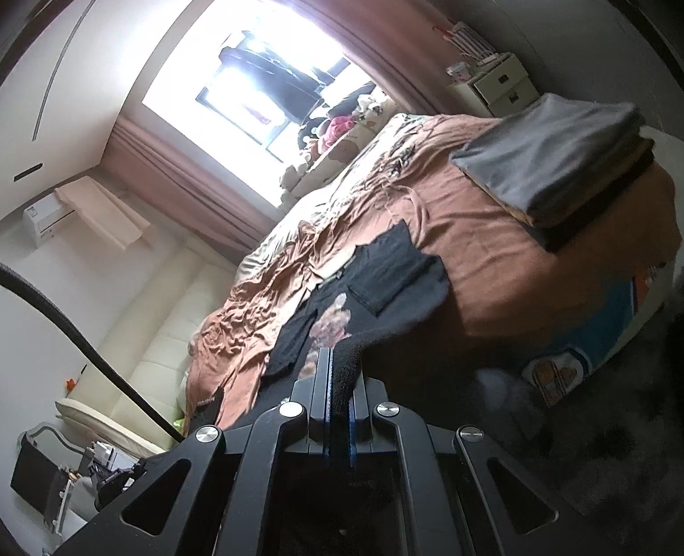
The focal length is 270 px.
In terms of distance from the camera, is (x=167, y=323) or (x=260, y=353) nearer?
(x=260, y=353)

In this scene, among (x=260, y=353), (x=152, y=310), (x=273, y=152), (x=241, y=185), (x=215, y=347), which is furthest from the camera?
(x=273, y=152)

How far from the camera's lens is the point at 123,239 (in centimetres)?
155.4

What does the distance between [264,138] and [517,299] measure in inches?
114.47

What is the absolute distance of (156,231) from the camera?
6.278 feet

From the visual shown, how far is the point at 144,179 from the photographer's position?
5.952ft

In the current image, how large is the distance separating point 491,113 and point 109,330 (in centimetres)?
253.4

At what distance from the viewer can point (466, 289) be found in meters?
0.334

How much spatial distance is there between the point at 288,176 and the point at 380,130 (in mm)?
741

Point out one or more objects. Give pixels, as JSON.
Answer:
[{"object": "dark rug", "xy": [607, 430]}]

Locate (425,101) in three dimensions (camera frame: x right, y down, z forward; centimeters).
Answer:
(53.3, -112.6, 148.9)

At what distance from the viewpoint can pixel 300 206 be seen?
163.2 centimetres

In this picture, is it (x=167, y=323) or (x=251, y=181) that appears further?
(x=251, y=181)

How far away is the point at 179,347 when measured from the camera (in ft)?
4.914

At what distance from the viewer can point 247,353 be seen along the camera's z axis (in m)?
0.966

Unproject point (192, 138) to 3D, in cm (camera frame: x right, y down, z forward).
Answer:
(-117.0, -110.6, 179.7)

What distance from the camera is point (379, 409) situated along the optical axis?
0.267 feet

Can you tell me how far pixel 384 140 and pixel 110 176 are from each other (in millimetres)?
2313
